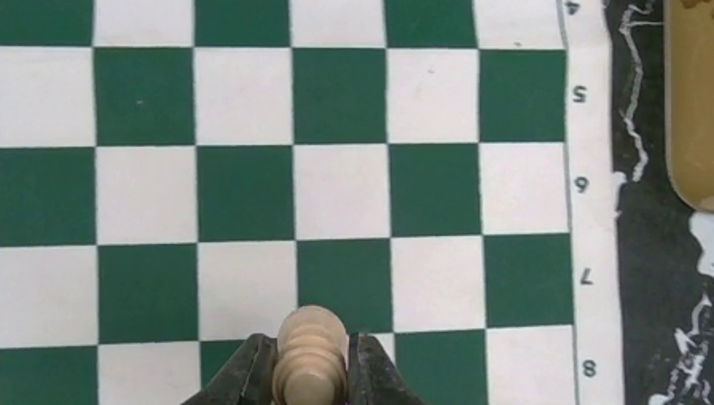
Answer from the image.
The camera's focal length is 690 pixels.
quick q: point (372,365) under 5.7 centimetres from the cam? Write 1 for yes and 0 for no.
0
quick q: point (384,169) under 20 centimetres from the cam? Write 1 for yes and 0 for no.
0
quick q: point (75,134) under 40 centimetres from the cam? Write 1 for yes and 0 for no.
1
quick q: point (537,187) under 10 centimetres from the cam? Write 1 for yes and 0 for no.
0
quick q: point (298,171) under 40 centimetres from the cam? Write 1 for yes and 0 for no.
1
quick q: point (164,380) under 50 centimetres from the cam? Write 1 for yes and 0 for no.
1
